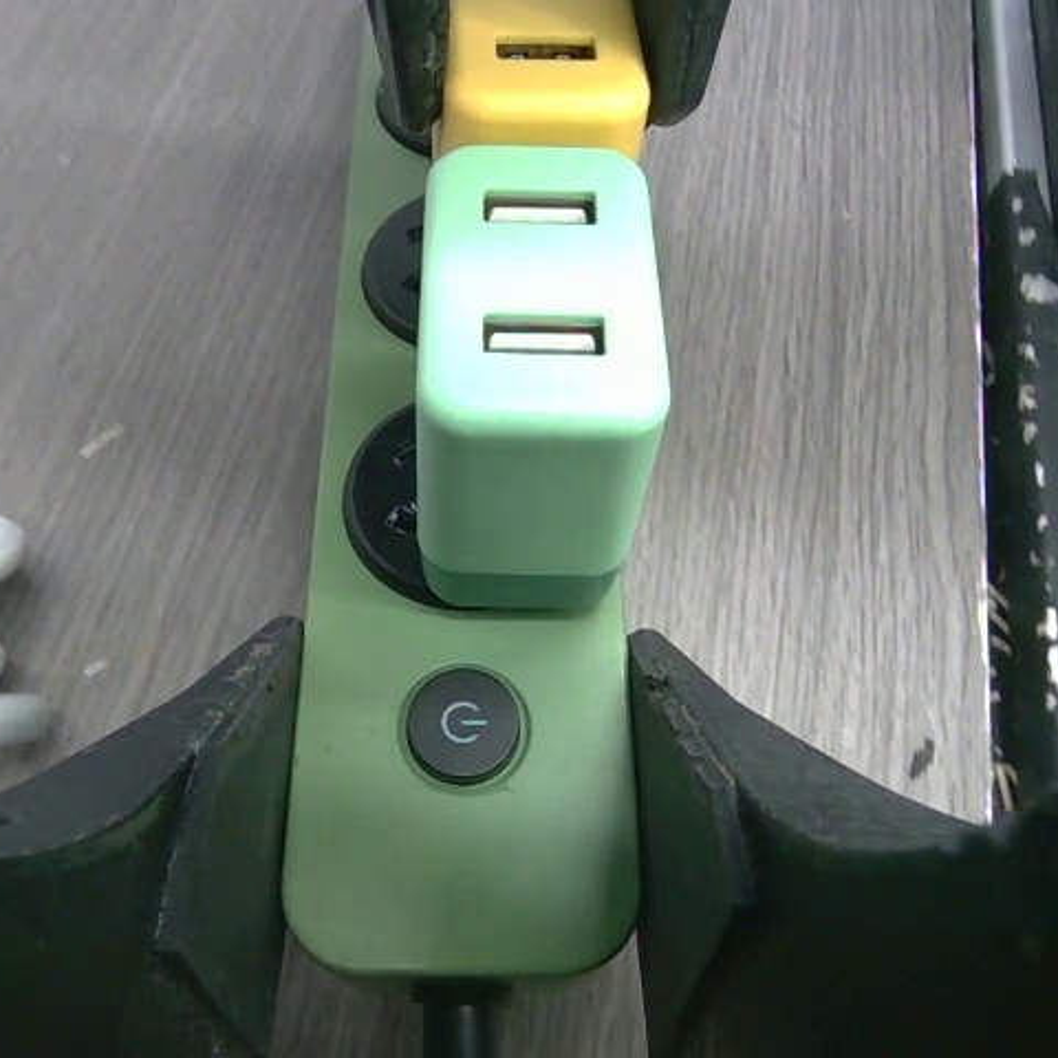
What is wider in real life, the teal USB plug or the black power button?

the teal USB plug

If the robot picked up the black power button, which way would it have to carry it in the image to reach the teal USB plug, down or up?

up

